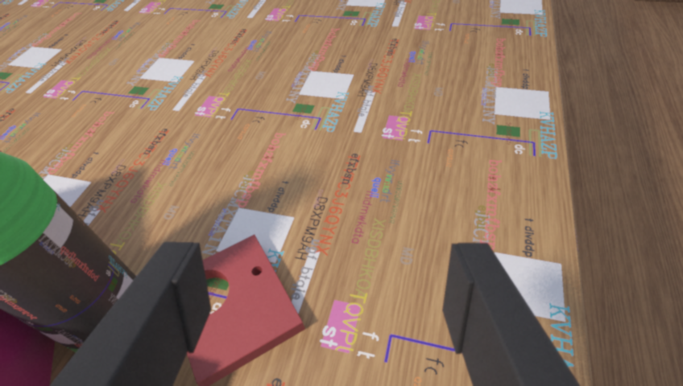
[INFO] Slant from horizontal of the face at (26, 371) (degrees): 90
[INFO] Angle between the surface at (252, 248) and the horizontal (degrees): 0
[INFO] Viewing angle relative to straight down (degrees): 40
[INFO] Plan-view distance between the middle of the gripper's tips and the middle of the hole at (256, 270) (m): 0.13
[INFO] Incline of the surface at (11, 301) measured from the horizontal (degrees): 90
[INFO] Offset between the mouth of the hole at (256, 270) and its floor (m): 0.01
